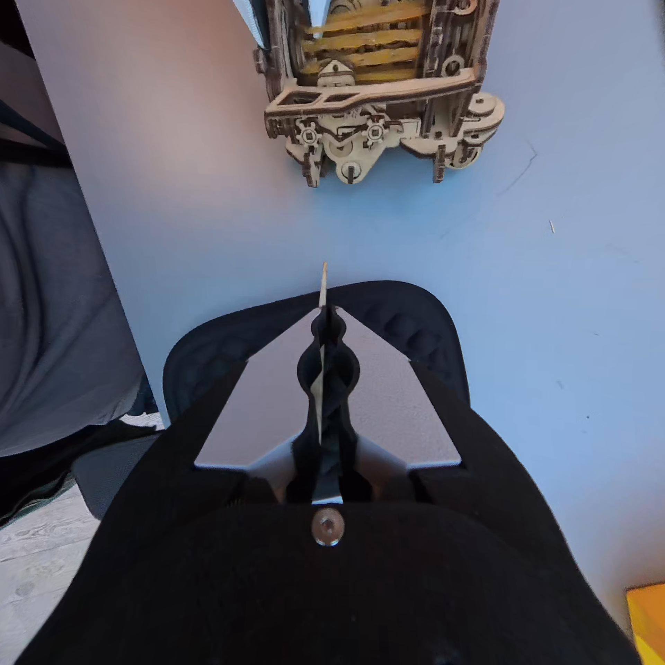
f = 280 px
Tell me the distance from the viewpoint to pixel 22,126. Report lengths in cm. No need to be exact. 17
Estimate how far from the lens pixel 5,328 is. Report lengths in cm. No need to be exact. 17
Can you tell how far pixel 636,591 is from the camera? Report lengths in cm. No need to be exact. 19
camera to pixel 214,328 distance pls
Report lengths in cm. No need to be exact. 16
